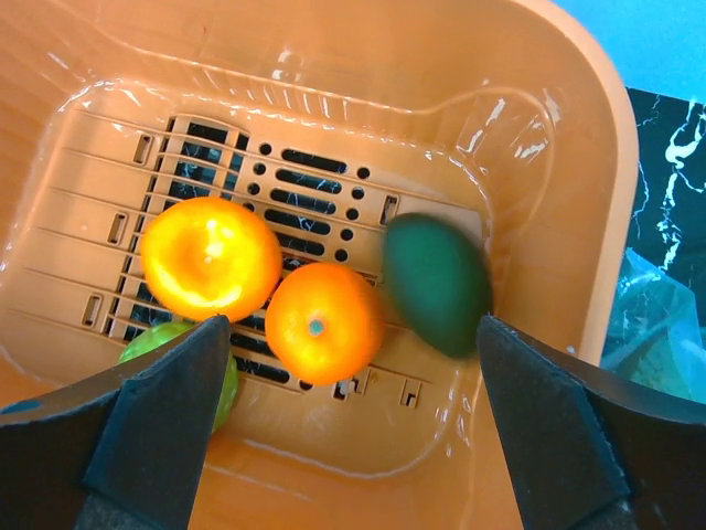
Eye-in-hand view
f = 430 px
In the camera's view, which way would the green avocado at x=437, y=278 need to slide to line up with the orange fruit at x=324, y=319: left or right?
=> left
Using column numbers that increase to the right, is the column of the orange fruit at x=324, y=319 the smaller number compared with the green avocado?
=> yes
